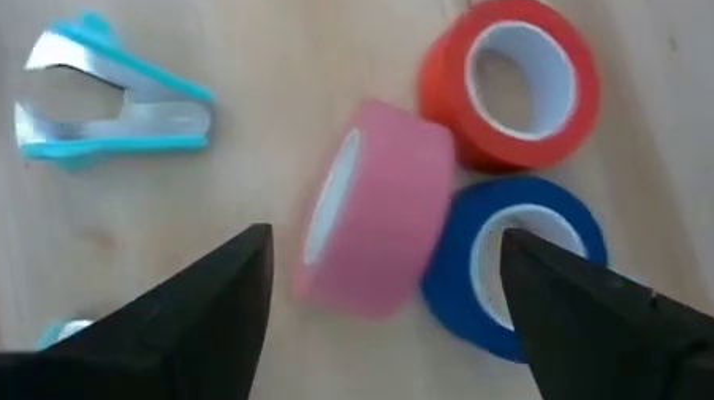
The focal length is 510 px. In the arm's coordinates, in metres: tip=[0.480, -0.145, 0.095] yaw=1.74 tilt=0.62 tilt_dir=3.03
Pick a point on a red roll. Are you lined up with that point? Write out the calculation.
Red roll: at (512, 84)
Going straight down, the gripper lands at: (364, 256)
Gap right in the picture: about 0.071 m
Gap up in the picture: about 0.070 m
Picture right, in the arm's axes = (cos(yaw), sin(yaw)) = (cos(1.74), sin(1.74)) = (-0.168, 0.986)
Picture up, in the arm's axes = (-sin(yaw), cos(yaw)) = (-0.986, -0.168)
Move = gap right * picture right + gap up * picture up = 0.071 * (-0.168, 0.986) + 0.070 * (-0.986, -0.168) = (-0.081, 0.058) m
Target = tip + move = (0.480, -0.145) + (-0.081, 0.058) = (0.399, -0.087) m
Distance to move = sqrt((-0.081)^2 + 0.058^2) = 0.100 m
Lined up (within 0.02 m)? 0.100 >= 0.02, so no
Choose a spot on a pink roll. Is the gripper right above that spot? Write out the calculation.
Pink roll: at (369, 212)
Going straight down, the gripper lands at: (364, 256)
Gap right in the picture: about 0.000 m
Gap up in the picture: about 0.010 m
Picture right, in the arm's axes = (cos(yaw), sin(yaw)) = (cos(1.74), sin(1.74)) = (-0.168, 0.986)
Picture up, in the arm's axes = (-sin(yaw), cos(yaw)) = (-0.986, -0.168)
Move = gap right * picture right + gap up * picture up = 0.000 * (-0.168, 0.986) + 0.010 * (-0.986, -0.168) = (-0.010, -0.002) m
Target = tip + move = (0.480, -0.145) + (-0.010, -0.002) = (0.470, -0.147) m
Distance to move = sqrt((-0.010)^2 + (-0.002)^2) = 0.010 m
Lined up (within 0.02 m)? 0.010 < 0.02, so yes
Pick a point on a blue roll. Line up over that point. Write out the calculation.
Blue roll: at (463, 299)
Going straight down, the gripper lands at: (364, 256)
Gap right in the picture: about 0.035 m
Gap up in the picture: about -0.012 m
Picture right, in the arm's axes = (cos(yaw), sin(yaw)) = (cos(1.74), sin(1.74)) = (-0.168, 0.986)
Picture up, in the arm's axes = (-sin(yaw), cos(yaw)) = (-0.986, -0.168)
Move = gap right * picture right + gap up * picture up = 0.035 * (-0.168, 0.986) + (-0.012) * (-0.986, -0.168) = (0.006, 0.037) m
Target = tip + move = (0.480, -0.145) + (0.006, 0.037) = (0.486, -0.108) m
Distance to move = sqrt(0.006^2 + 0.037^2) = 0.037 m
Lined up already (within 0.02 m)? 0.037 >= 0.02, so no
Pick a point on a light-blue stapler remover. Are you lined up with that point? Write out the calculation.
Light-blue stapler remover: at (116, 116)
Going straight down, the gripper lands at: (364, 256)
Gap right in the picture: about -0.075 m
Gap up in the picture: about 0.048 m
Picture right, in the arm's axes = (cos(yaw), sin(yaw)) = (cos(1.74), sin(1.74)) = (-0.168, 0.986)
Picture up, in the arm's axes = (-sin(yaw), cos(yaw)) = (-0.986, -0.168)
Move = gap right * picture right + gap up * picture up = -0.075 * (-0.168, 0.986) + 0.048 * (-0.986, -0.168) = (-0.035, -0.082) m
Target = tip + move = (0.480, -0.145) + (-0.035, -0.082) = (0.445, -0.227) m
Distance to move = sqrt((-0.035)^2 + (-0.082)^2) = 0.089 m
Lined up (within 0.02 m)? 0.089 >= 0.02, so no
